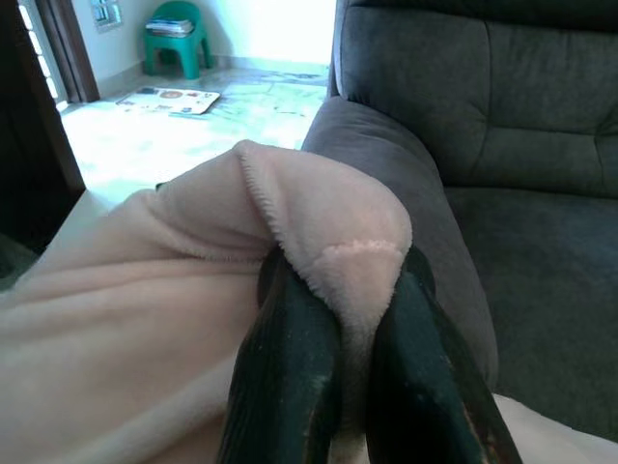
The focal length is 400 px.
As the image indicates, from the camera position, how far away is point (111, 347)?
101 millimetres

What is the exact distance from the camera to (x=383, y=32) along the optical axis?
0.763m

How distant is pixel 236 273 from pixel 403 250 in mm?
54

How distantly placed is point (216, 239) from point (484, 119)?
0.812 metres

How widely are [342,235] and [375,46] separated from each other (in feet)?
2.619

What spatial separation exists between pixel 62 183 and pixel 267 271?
3.300ft

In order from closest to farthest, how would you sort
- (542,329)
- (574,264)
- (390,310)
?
1. (390,310)
2. (542,329)
3. (574,264)

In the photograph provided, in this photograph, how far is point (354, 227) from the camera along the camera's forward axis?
0.067m

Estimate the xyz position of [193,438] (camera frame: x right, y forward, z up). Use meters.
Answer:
(-0.025, 0.084, -0.045)

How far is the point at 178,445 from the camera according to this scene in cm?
8.3

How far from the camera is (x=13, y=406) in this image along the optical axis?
94 mm

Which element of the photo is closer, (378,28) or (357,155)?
(357,155)

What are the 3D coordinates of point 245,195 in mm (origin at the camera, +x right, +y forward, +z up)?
(-16, 95, 8)

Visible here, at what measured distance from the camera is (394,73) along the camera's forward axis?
0.771m

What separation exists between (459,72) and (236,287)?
792 millimetres

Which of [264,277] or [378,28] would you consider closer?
[264,277]

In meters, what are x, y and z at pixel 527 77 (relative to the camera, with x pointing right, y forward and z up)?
(0.425, 0.768, 0.295)

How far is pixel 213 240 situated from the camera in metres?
0.107

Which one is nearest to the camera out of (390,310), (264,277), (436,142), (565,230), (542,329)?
(390,310)

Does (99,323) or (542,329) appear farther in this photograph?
(542,329)

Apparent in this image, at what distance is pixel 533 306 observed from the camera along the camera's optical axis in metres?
0.532

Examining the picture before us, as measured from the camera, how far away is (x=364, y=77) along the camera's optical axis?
79.4 cm
